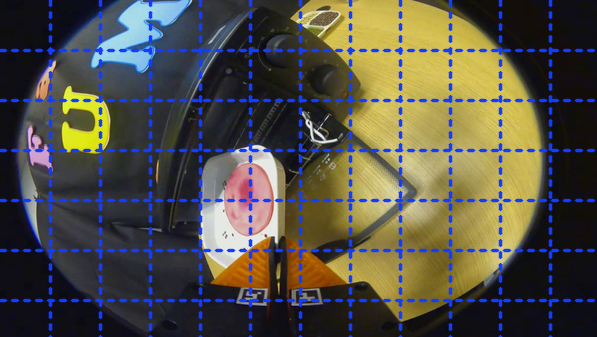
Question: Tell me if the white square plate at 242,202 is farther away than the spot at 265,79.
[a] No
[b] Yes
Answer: [b] Yes

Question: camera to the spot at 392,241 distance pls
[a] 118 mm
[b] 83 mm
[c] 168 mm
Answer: [c] 168 mm

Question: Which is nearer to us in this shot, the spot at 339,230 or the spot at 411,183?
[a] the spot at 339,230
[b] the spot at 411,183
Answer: [b] the spot at 411,183

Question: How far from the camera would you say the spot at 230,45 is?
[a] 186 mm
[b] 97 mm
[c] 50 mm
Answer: [b] 97 mm

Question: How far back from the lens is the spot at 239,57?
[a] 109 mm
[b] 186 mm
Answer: [a] 109 mm

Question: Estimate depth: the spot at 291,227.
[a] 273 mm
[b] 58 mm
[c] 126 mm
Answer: [a] 273 mm

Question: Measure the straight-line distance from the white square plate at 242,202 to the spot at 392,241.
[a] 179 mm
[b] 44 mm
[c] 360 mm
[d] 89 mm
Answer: [a] 179 mm

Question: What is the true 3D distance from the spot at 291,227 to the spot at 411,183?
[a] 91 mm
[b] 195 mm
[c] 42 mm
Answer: [b] 195 mm

